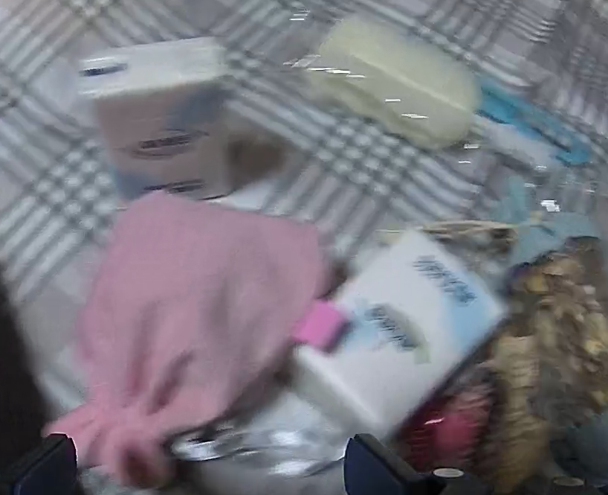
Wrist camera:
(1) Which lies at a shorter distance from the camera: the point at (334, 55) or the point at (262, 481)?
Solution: The point at (262, 481) sits closer.
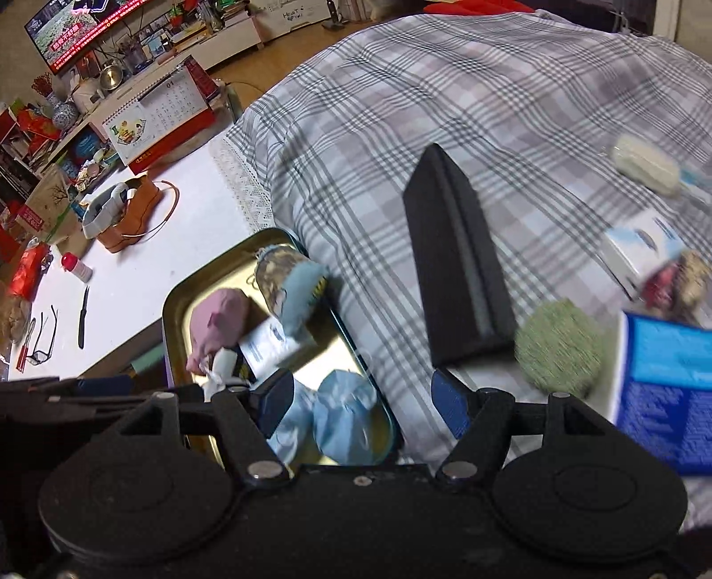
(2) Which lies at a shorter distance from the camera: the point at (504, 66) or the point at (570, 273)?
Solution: The point at (570, 273) sits closer.
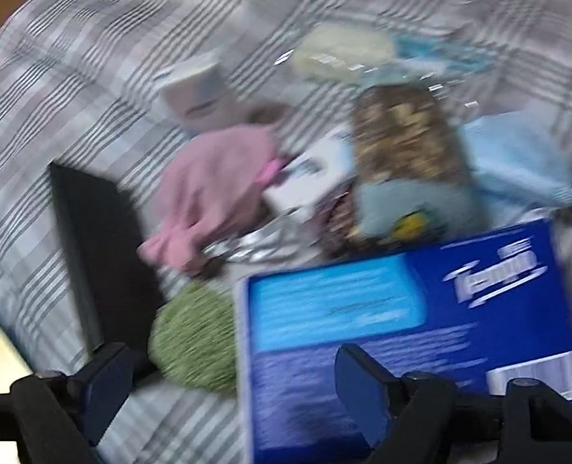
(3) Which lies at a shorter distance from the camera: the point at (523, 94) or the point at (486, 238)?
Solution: The point at (486, 238) sits closer.
